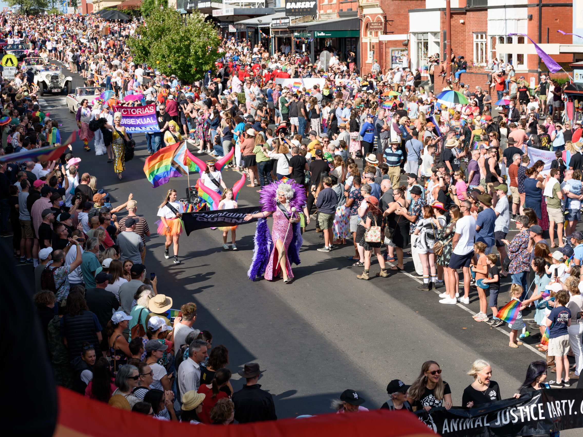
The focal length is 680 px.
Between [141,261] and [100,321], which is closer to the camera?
[100,321]

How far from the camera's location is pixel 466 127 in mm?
19318

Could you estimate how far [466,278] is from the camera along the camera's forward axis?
11.5m

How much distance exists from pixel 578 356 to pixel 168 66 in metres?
27.5

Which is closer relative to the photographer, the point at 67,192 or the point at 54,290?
the point at 54,290

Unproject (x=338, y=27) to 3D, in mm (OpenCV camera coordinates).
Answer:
(3090, -12521, 44904)

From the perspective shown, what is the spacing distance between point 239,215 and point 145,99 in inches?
662

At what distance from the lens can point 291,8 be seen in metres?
51.3

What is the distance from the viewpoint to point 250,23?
178ft

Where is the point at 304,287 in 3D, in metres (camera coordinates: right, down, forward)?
(0.24, 1.26, 12.61)

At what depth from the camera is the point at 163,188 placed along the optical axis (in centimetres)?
1981

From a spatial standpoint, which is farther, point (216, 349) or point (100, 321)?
point (100, 321)

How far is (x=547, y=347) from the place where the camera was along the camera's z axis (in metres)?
9.51

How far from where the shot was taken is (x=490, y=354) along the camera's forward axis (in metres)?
9.63

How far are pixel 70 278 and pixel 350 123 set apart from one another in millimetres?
12651

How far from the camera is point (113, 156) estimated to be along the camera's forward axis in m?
23.6

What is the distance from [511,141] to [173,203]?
8519mm

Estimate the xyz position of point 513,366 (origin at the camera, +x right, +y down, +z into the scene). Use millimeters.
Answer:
(3009, 2004, 9246)

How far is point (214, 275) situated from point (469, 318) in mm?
4968

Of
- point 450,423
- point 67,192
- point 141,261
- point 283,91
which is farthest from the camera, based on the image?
point 283,91

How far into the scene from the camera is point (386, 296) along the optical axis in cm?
1197

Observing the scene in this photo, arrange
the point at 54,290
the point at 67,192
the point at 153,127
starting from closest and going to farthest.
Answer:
the point at 54,290 → the point at 67,192 → the point at 153,127

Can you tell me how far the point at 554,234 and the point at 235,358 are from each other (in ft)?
26.2
